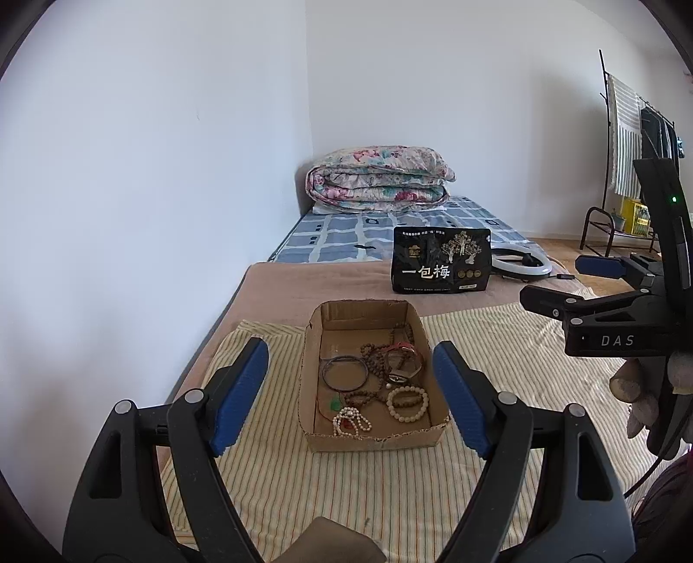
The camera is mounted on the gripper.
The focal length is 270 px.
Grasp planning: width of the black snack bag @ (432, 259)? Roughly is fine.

roughly 15 cm

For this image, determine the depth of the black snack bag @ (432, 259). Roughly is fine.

roughly 58 cm

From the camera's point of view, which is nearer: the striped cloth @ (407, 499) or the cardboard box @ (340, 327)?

the striped cloth

